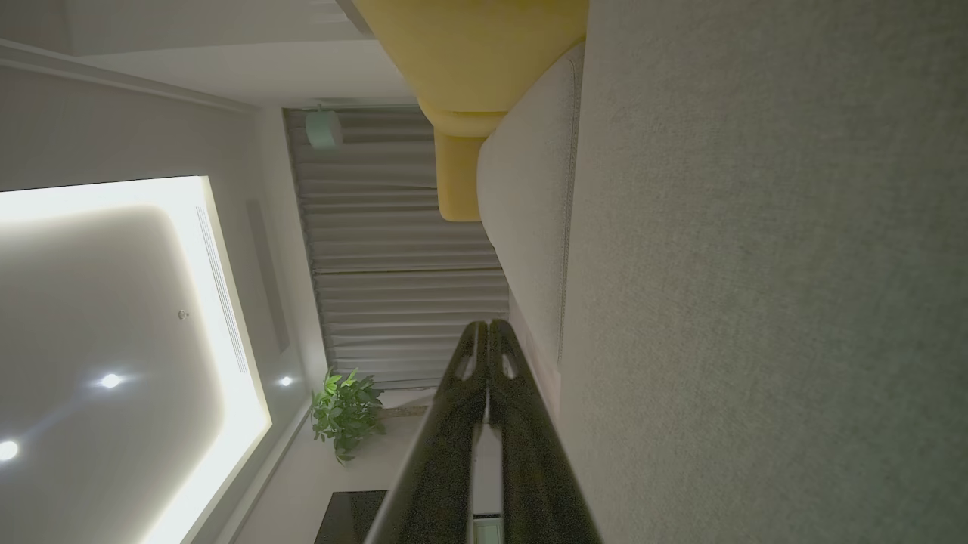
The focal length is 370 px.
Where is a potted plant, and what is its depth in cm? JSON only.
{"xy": [345, 412], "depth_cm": 336.9}
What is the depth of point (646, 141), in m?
0.223
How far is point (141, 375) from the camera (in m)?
2.109
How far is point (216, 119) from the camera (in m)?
2.837
